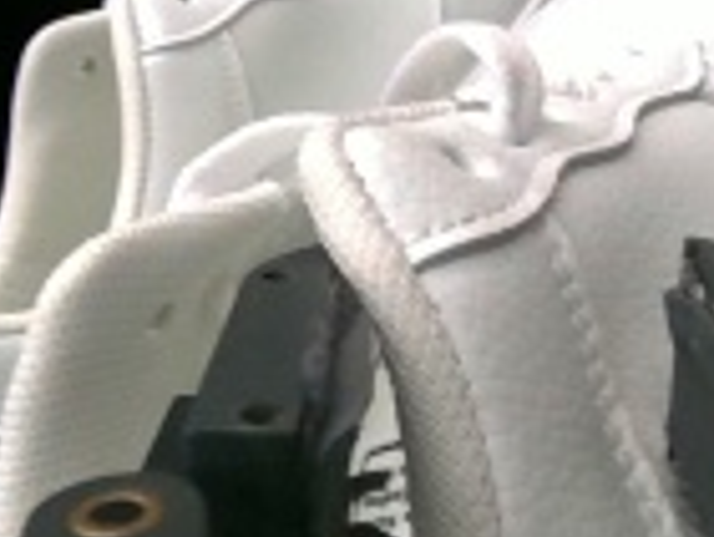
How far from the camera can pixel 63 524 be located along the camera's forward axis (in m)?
0.070

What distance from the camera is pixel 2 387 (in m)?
0.225

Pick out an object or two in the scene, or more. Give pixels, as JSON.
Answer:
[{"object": "shoe", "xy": [569, 423]}]

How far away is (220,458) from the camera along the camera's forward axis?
0.075 metres

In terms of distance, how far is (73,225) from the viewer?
26.5cm

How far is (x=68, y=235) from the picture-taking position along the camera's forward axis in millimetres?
263
